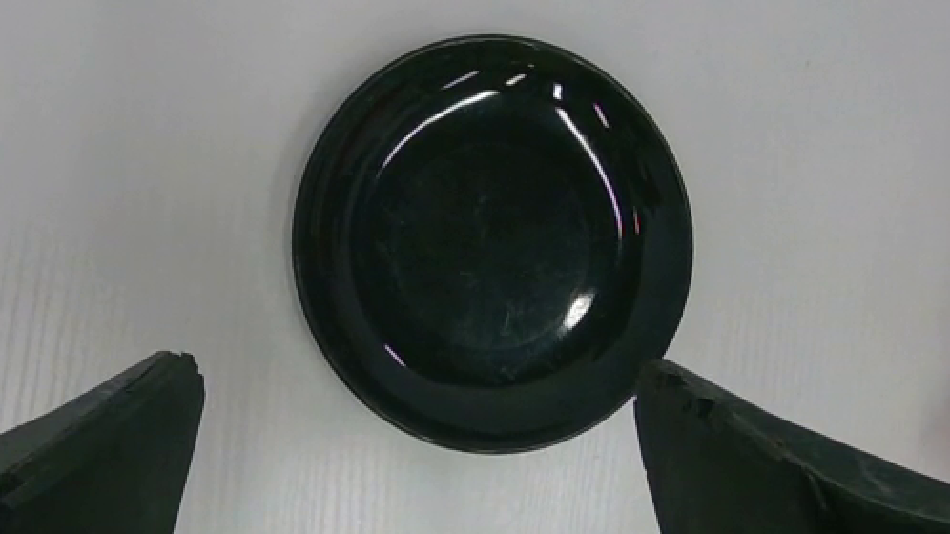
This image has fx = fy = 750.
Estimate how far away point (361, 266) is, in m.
0.258
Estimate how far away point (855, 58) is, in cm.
32.0
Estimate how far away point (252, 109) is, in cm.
26.3
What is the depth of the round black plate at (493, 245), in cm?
25.7
